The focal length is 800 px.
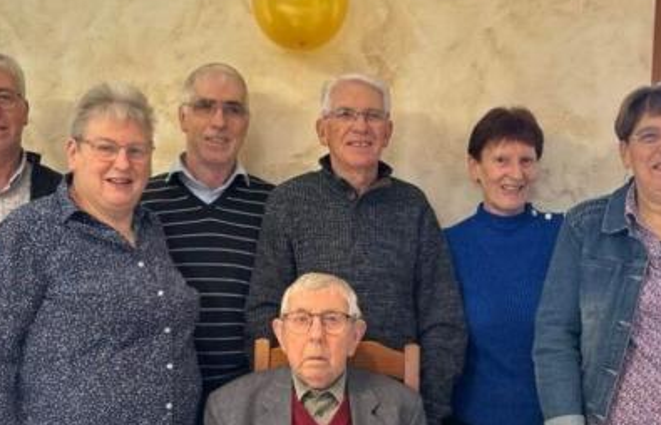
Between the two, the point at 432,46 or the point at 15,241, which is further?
the point at 432,46

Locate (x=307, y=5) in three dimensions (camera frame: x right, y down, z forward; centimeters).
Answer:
(-7, -59, 234)

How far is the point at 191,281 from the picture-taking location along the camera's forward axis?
2.05 meters

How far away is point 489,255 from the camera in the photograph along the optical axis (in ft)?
7.17

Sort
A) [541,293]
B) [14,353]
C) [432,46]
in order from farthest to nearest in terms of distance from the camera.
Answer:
[432,46] > [541,293] > [14,353]

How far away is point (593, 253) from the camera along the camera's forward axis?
6.26 ft

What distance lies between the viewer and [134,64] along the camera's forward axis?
8.29 feet

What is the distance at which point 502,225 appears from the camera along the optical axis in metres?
2.20

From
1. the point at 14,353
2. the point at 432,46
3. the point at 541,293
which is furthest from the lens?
the point at 432,46

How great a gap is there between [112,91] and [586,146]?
160 cm

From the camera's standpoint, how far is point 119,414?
5.34ft

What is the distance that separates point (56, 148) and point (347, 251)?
3.47 feet

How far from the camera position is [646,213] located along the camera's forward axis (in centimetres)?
192

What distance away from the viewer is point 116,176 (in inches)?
65.7

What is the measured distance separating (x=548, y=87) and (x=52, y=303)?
1727 millimetres

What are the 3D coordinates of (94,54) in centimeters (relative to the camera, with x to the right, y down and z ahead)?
(-74, -49, 251)

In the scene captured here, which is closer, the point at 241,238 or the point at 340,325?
the point at 340,325

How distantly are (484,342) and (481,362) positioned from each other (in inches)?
2.2

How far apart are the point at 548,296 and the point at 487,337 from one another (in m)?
0.24

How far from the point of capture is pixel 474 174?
2322 mm

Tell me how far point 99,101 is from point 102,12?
92 centimetres

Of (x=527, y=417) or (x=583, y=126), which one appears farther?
(x=583, y=126)

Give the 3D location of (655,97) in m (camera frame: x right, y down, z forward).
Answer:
(0.76, -0.27, 1.92)
